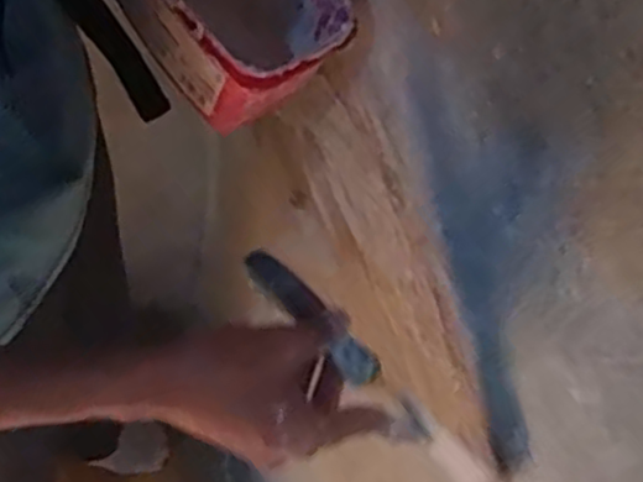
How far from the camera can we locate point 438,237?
0.516 meters

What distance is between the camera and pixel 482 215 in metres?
0.456

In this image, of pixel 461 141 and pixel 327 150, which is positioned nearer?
pixel 461 141

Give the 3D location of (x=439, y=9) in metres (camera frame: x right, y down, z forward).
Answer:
(0.061, -0.123, 0.456)

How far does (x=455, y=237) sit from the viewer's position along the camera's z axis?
0.495 meters

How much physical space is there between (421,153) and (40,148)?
0.758ft

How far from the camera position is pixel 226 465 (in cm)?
130.9

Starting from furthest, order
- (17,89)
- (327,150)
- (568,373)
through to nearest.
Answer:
(327,150) → (17,89) → (568,373)

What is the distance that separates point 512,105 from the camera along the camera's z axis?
41.0 cm

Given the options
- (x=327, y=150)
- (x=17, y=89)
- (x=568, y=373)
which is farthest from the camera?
(x=327, y=150)

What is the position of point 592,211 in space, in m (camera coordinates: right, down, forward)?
(0.113, -0.012, 0.367)

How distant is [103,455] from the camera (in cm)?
129.0

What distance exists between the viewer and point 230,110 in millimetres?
517

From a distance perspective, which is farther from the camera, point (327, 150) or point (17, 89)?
point (327, 150)

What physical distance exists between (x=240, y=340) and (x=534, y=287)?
160 mm

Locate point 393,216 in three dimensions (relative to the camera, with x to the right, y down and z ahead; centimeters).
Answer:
(4.7, -1.6, 57.4)

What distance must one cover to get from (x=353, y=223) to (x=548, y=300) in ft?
0.844

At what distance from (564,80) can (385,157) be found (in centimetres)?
20.6

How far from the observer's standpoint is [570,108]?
368mm

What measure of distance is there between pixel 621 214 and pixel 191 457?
1080mm

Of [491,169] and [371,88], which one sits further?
[371,88]

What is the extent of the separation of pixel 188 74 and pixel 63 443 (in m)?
0.937

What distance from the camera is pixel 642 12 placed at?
0.319 meters
